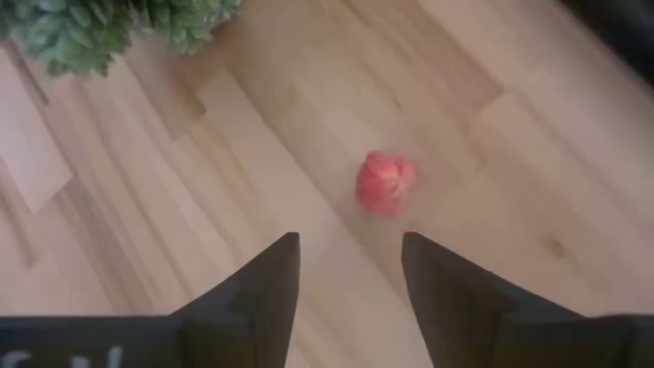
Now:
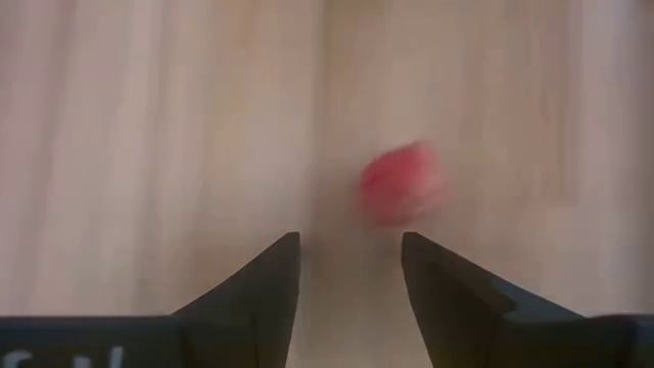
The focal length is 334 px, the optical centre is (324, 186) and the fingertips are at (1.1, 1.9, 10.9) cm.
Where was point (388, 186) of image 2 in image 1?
[378, 184]
